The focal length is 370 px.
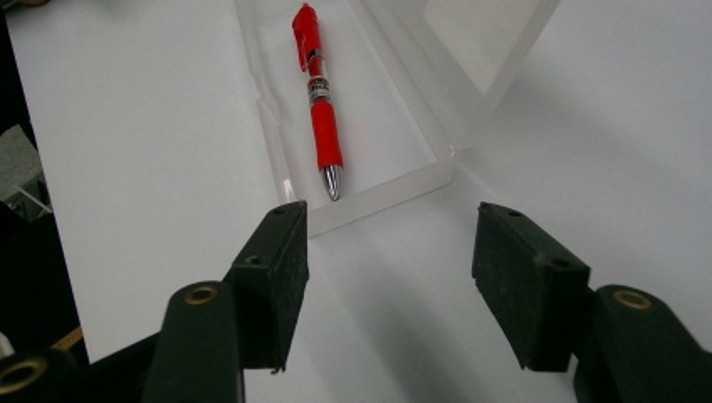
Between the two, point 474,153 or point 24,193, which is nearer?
point 474,153

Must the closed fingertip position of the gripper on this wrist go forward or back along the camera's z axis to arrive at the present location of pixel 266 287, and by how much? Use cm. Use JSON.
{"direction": "back", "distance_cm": 4.3}

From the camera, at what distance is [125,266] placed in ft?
0.57

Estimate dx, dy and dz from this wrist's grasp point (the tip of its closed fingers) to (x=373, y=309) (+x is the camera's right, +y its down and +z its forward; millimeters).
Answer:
(-2, 34, 25)

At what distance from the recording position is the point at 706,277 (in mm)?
118

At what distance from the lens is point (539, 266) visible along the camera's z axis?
0.229 ft

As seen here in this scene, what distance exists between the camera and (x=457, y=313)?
0.426 ft

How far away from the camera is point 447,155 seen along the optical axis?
16.1 cm

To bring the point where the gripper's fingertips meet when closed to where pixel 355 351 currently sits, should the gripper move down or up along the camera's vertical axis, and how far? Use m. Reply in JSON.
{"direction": "down", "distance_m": 0.048}

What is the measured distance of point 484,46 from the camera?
0.12m

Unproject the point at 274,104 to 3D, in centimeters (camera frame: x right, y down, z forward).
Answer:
(-4.5, -5.4, 20.5)

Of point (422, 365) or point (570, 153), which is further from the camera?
point (570, 153)

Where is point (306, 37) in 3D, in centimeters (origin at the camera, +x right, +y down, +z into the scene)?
(-2.8, -9.4, 21.0)

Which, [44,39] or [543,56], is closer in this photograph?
[543,56]

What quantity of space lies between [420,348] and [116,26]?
0.34 metres

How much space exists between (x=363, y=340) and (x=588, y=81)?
0.497 feet

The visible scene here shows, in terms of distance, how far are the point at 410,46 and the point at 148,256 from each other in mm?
171

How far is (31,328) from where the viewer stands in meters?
0.27

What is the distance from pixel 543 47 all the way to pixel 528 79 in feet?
0.07

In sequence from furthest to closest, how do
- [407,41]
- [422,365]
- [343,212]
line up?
[407,41] → [343,212] → [422,365]

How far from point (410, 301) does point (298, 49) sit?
0.523 ft

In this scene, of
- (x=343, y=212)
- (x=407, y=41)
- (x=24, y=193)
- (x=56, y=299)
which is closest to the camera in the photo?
(x=343, y=212)

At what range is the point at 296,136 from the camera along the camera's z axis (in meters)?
0.19

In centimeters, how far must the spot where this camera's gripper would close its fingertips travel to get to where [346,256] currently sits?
4.3

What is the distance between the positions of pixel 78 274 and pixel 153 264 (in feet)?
0.14

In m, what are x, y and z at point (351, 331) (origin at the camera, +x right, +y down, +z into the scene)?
(-0.001, 0.048, 0.135)

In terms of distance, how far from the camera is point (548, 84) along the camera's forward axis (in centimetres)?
17.0
